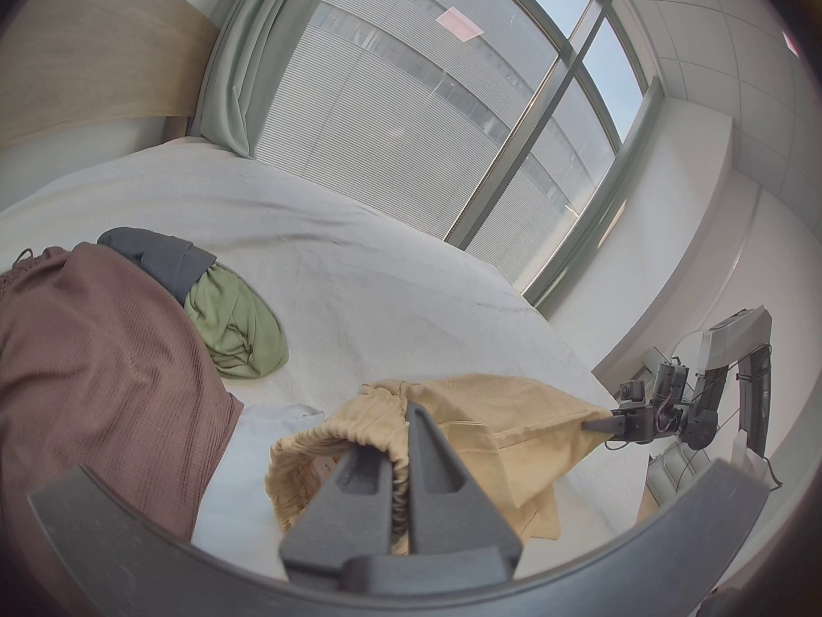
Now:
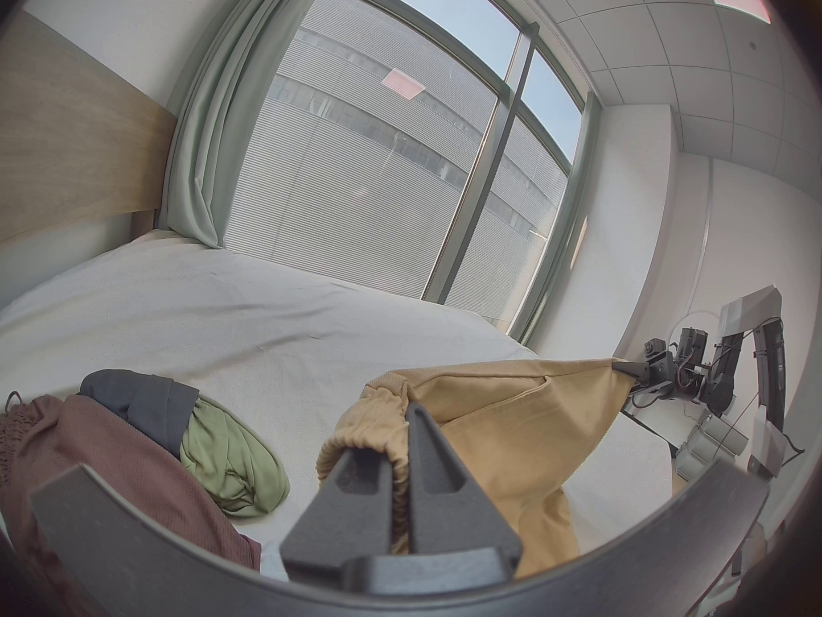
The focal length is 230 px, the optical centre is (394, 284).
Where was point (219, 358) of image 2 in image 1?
[240, 240]
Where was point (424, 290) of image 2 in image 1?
[447, 234]
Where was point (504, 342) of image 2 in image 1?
[517, 300]
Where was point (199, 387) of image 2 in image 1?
[216, 255]
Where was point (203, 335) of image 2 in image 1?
[227, 220]
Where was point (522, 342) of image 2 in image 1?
[536, 305]
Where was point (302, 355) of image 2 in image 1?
[320, 253]
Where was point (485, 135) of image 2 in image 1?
[536, 94]
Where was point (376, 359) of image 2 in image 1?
[391, 274]
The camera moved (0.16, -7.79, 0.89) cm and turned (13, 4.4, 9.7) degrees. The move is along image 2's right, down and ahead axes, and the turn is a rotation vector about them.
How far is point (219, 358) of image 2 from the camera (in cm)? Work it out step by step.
In image 1: (240, 240)
Lens distortion: too large to triangulate
Estimated depth ~ 32.5 cm
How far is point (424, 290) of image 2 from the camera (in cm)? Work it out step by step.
In image 1: (447, 234)
Lens distortion: small
With the camera's turn undone = (447, 234) rotated by (-13, -4.4, -9.7) degrees = (423, 281)
Parallax in y = 281 - 290 = -9 px, too small to triangulate
Estimated depth ~ 160.0 cm
